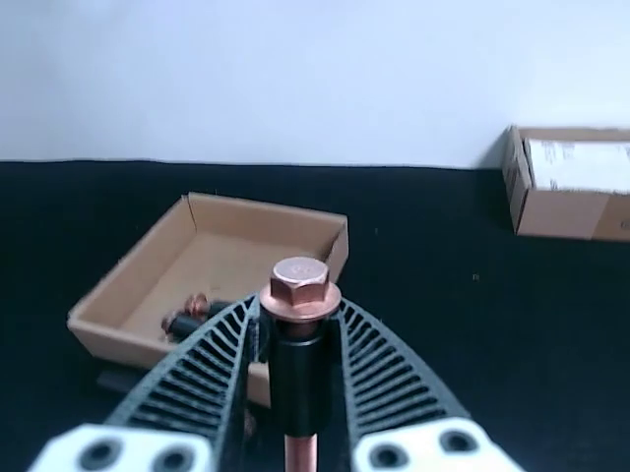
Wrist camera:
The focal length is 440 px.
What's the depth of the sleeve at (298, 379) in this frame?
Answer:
12.5 cm
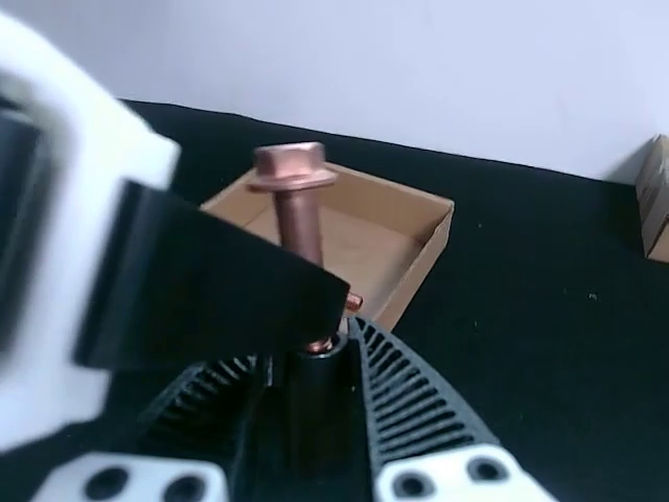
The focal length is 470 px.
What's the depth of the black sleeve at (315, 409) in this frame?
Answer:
12.4 cm
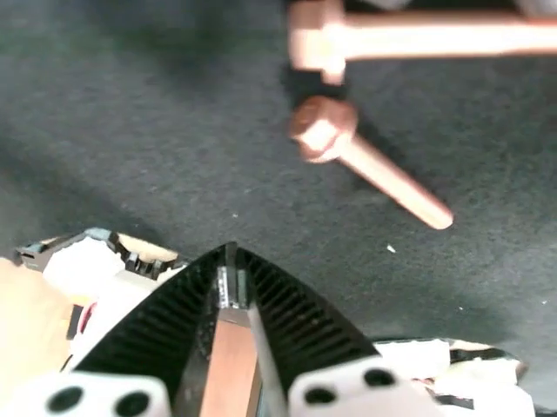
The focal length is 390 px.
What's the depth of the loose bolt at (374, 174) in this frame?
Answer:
12.2 cm
